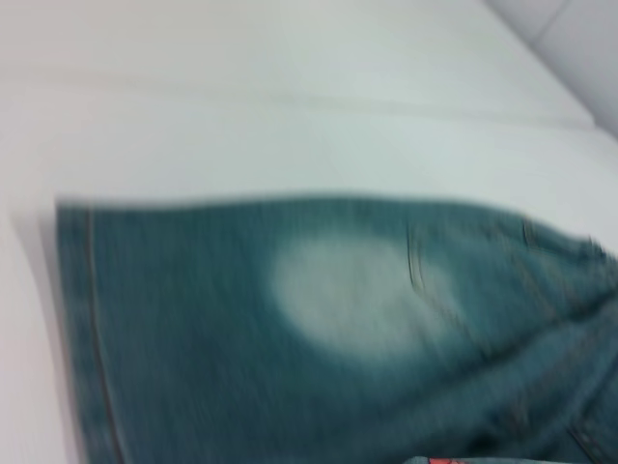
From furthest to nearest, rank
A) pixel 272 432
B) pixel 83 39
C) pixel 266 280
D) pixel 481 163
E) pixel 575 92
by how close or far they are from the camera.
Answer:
pixel 575 92, pixel 481 163, pixel 83 39, pixel 266 280, pixel 272 432

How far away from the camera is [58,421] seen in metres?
0.247

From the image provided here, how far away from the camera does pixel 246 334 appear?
1.028 feet

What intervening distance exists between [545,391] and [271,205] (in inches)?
8.26

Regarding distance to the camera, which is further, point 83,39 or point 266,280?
point 83,39

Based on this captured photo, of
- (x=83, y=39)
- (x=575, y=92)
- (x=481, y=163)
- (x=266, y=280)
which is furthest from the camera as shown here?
(x=575, y=92)

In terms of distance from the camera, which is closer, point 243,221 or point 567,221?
point 243,221

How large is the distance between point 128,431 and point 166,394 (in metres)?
0.024

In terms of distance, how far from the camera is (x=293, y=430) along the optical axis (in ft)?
0.948

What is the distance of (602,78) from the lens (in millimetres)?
933

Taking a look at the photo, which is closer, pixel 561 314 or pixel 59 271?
pixel 59 271

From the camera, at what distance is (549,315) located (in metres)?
0.451

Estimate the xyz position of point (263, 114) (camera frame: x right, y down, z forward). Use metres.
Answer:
(-0.032, -0.099, 0.480)

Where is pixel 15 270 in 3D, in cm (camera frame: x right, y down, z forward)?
(-13.7, 1.7, 28.3)

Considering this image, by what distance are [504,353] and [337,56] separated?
363 mm

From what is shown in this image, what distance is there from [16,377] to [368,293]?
0.681 ft

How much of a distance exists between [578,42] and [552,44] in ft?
0.141

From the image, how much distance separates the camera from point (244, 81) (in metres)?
0.499

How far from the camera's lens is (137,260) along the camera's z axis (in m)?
0.314

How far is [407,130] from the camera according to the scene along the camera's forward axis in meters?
0.587

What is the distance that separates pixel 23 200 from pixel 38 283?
0.054 meters

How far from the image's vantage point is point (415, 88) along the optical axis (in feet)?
2.174

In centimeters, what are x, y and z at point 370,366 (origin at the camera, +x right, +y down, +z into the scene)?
(3.9, 7.6, 33.8)
